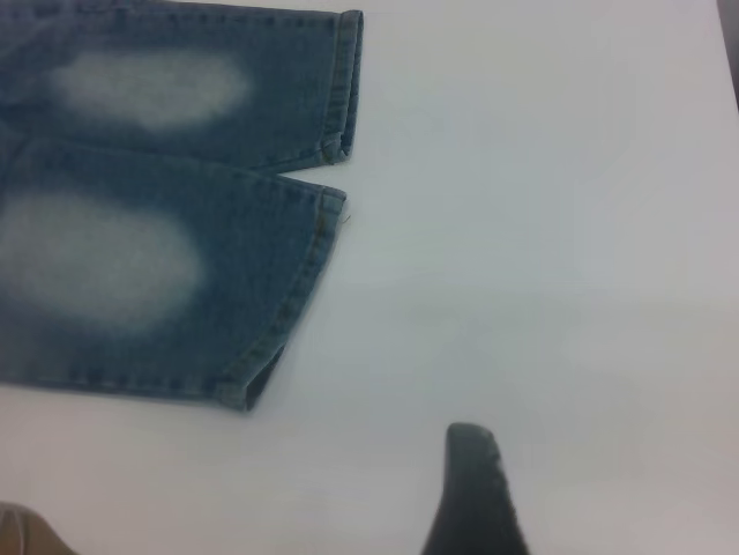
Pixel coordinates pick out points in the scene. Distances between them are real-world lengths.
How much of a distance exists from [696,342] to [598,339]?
0.058 meters

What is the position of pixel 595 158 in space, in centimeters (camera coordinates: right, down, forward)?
(16.9, -9.1, 51.6)

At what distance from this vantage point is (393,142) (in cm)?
54.0

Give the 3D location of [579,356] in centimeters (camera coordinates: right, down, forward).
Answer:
(13.3, 4.5, 43.5)

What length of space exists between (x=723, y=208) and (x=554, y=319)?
0.148 metres

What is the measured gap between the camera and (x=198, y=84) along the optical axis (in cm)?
58.4

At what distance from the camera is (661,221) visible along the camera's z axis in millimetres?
482

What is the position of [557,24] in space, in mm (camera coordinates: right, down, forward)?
(163, -218, 597)

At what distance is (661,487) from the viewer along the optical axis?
38.9 cm

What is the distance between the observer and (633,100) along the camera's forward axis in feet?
1.783

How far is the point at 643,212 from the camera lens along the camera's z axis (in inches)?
19.19

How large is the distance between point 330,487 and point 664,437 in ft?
0.631

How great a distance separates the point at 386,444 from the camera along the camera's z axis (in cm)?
41.4

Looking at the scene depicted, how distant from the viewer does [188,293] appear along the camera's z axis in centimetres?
47.7

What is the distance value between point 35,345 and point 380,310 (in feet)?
0.745

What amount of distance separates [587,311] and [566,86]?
0.205 m

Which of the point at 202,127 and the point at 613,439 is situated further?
the point at 202,127

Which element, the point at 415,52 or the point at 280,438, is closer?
the point at 280,438

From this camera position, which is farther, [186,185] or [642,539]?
[186,185]

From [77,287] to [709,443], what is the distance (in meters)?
0.410

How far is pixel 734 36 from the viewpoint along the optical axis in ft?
1.949
